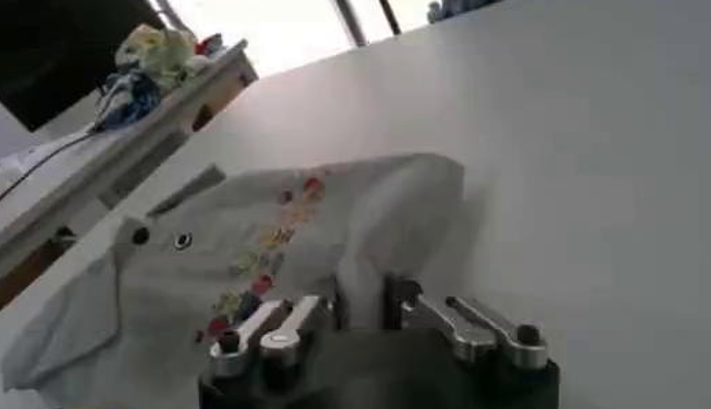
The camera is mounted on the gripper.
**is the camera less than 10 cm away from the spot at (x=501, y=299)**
no

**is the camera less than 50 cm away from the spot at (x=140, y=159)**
no

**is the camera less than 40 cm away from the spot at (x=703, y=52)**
yes

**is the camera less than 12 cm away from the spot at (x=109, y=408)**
no

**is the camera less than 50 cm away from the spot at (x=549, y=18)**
yes

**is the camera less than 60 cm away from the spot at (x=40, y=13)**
no

